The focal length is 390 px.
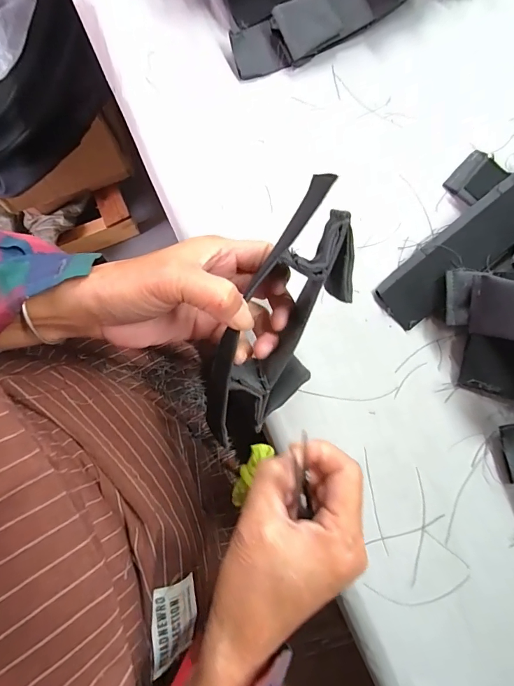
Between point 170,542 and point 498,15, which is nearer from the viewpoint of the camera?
point 170,542

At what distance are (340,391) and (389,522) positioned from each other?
0.10 meters

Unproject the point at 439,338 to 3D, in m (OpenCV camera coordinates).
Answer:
(0.153, -0.004, 0.323)

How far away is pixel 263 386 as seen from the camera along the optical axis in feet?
0.82

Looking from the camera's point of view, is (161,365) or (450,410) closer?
(450,410)

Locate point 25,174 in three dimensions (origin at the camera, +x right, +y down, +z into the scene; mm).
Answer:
(-440, -322, 739)

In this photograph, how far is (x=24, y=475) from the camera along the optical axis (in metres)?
0.17

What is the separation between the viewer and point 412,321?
12.70 inches

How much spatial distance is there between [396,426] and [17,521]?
0.839ft

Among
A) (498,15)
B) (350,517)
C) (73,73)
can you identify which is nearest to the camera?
(350,517)

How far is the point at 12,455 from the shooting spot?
17.5 centimetres

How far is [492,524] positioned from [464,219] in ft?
0.80

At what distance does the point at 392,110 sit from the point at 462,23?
134 millimetres

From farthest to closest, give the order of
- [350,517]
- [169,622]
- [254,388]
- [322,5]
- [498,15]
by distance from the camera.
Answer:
[498,15]
[322,5]
[169,622]
[254,388]
[350,517]

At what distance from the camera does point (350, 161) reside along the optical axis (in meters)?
0.35

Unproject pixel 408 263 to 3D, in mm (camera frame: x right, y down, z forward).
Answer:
(129, -68, 328)

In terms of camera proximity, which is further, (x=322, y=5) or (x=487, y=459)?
(x=322, y=5)

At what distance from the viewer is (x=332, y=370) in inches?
12.68

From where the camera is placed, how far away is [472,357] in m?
0.32

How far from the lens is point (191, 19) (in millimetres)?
368

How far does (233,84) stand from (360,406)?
1.035 ft

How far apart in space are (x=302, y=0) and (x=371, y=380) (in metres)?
0.34

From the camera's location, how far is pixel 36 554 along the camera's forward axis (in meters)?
0.17
